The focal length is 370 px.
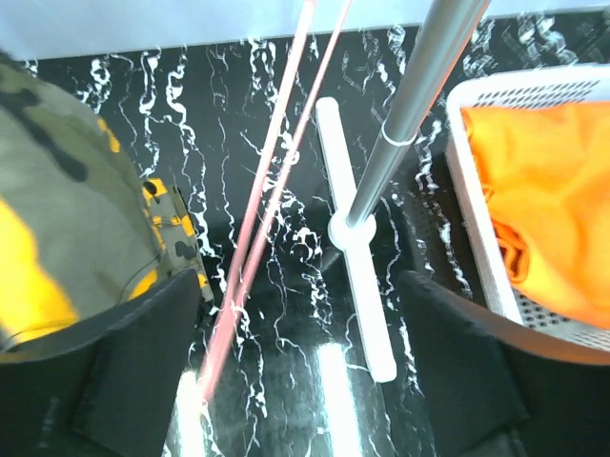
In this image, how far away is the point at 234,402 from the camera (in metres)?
0.432

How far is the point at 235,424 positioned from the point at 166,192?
29.5 centimetres

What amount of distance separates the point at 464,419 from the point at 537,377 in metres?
0.037

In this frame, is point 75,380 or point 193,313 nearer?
point 75,380

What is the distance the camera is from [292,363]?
447 millimetres

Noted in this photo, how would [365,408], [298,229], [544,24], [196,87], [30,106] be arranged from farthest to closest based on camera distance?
1. [544,24]
2. [196,87]
3. [298,229]
4. [365,408]
5. [30,106]

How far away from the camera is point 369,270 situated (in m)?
0.461

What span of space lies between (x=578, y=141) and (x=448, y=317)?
460 millimetres

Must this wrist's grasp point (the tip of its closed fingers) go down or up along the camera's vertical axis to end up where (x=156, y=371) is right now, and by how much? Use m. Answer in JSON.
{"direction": "down", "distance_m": 0.021}

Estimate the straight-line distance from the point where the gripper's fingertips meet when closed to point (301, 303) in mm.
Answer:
325

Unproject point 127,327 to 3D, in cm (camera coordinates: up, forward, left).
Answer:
(-2.3, 8.9, 4.3)

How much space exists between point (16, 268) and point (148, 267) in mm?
122

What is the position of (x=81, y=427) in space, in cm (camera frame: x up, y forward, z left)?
(-3.8, 7.1, 4.4)

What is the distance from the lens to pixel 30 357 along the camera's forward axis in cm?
6.3

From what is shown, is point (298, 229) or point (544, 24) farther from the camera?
point (544, 24)

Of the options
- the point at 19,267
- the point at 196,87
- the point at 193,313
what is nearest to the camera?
the point at 193,313

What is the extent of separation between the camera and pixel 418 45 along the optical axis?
0.173m

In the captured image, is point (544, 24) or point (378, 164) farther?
point (544, 24)

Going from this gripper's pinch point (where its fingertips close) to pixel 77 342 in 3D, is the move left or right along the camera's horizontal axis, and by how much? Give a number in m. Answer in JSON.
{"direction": "left", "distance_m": 0.046}

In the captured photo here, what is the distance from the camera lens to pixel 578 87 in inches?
18.51

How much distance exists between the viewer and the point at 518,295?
18.69 inches

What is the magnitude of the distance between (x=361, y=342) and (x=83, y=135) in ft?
1.207

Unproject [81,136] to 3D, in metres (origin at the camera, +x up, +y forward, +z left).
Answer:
(0.080, 0.310, 0.189)

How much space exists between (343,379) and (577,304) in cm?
27.9

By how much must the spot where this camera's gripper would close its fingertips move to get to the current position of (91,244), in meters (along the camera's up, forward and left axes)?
(0.011, 0.115, 0.153)

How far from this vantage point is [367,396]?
1.451 feet

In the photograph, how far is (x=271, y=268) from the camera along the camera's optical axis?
476 mm
